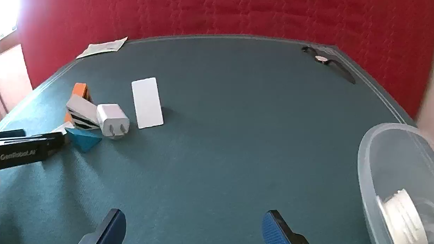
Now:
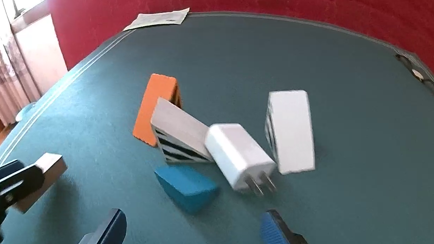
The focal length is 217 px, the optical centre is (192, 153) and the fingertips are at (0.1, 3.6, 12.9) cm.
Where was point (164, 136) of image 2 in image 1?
[74, 112]
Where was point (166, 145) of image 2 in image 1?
[76, 118]
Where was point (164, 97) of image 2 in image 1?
[79, 94]
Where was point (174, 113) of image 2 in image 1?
[81, 101]
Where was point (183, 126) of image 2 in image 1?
[85, 108]
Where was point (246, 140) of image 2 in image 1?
[115, 110]
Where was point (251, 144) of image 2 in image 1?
[117, 111]
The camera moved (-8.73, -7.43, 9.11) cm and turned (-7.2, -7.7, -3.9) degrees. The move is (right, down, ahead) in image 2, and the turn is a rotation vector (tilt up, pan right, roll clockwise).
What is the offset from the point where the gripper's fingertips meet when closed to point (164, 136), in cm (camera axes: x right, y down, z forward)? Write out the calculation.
In image 1: (74, 112)
Lens distortion: too large to triangulate
Depth ~ 14.5 cm
Right of the camera = (x - centre x) * depth / focal length = (164 - 192) * 14.5 / 217 = -1.9 cm
Down from the camera = (y - centre y) * depth / focal length = (136 - 153) * 14.5 / 217 = -1.1 cm
From the fingertips = (right, down, depth) - fingertips = (-1.9, -1.1, 14.5) - (0.1, 3.6, 12.9) = (-2.0, -4.7, 1.6) cm
Between the fingers? no
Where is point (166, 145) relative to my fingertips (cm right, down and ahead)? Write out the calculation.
In image 1: (76, 118)
Lens distortion: too large to triangulate
Depth ~ 15.2 cm
Right of the camera = (x - centre x) * depth / focal length = (166 - 192) * 15.2 / 217 = -1.8 cm
Down from the camera = (y - centre y) * depth / focal length = (145 - 153) * 15.2 / 217 = -0.6 cm
From the fingertips = (right, down, depth) - fingertips = (-1.8, -0.6, 15.2) - (0.1, 3.6, 12.9) = (-1.9, -4.2, 2.3) cm
Between the fingers? no
